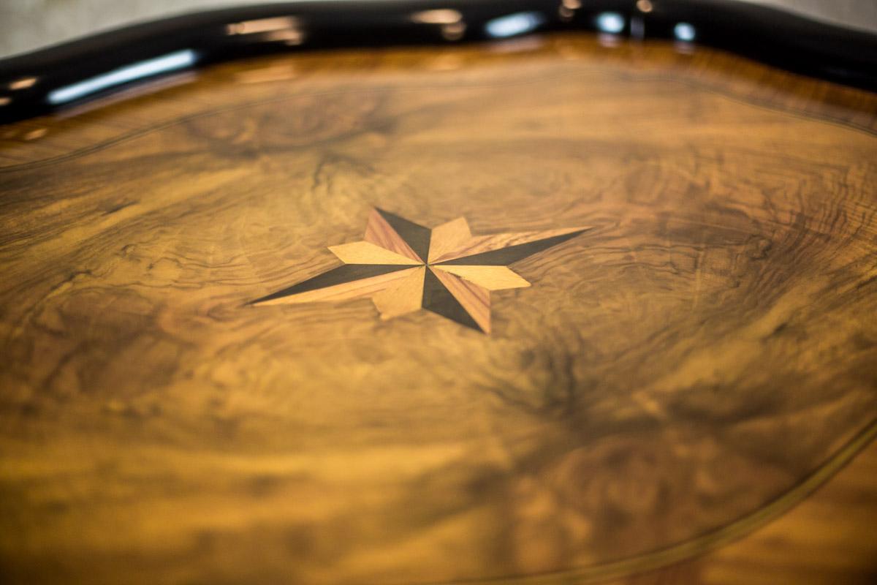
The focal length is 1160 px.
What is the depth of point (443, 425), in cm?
39.8
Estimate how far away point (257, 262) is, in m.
0.477
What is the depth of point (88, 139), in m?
0.569
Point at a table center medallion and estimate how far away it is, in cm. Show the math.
Position in the image: (424, 269)
Edges: (251, 303), (587, 227)
Apparent size = √((587 − 251)² + (303 − 227)²) = 344 px
Physical size ≈ 14.0 cm
Distance from the camera = focal length × physical size ÷ apparent size = 1160 × 14.0 ÷ 344 = 47.2 cm
